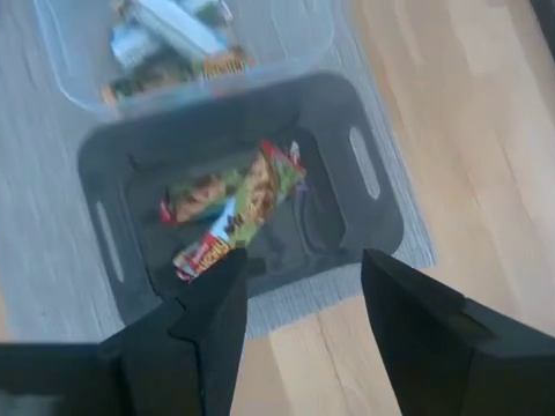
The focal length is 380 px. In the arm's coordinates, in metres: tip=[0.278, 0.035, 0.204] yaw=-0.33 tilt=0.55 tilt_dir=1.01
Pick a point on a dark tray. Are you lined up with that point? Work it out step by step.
Dark tray: pixel (357, 173)
Going straight down, the gripper lands at: (241, 270)
Error right in the image ~ 0.086 m
Error up in the image ~ 0.075 m
Image right, in the arm's axes = (cos(yaw), sin(yaw)) = (cos(-0.33), sin(-0.33)) = (0.946, -0.324)
Image up, in the arm's axes = (-sin(yaw), cos(yaw)) = (0.324, 0.946)
Move = error right * image right + error up * image up = 0.086 * (0.946, -0.324) + 0.075 * (0.324, 0.946) = (0.106, 0.043) m
New position = tip + move = (0.278, 0.035) + (0.106, 0.043) = (0.384, 0.078) m
Length of the move = sqrt(0.106**2 + 0.043**2) = 0.114 m
Lined up (within 0.02 m)? 0.114 >= 0.02, so no
